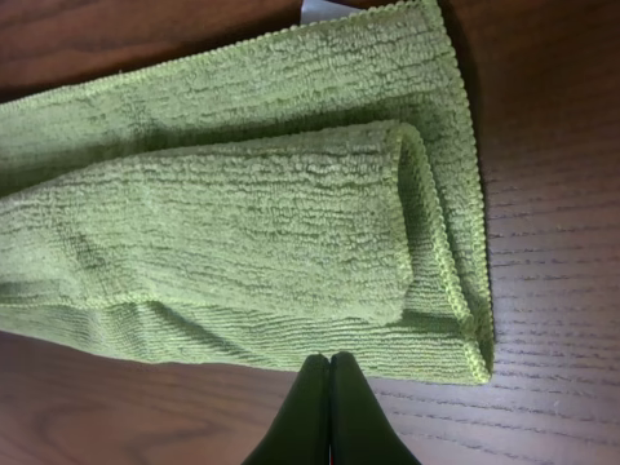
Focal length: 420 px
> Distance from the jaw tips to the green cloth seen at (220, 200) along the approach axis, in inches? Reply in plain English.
For the fingertips to be even with the green cloth seen at (220, 200), the arm must advance 2.1 in.
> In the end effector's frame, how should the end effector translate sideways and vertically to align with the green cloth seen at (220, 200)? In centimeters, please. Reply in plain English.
The sideways and vertical offset from the gripper's axis to the green cloth seen at (220, 200) is 3.4 cm to the left and 2.4 cm up.
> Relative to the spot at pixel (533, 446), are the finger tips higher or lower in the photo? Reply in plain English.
In the photo, the finger tips appear higher than the spot at pixel (533, 446).
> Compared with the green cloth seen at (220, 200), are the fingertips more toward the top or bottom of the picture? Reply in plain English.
The fingertips are closer to the bottom edge than the green cloth seen at (220, 200).
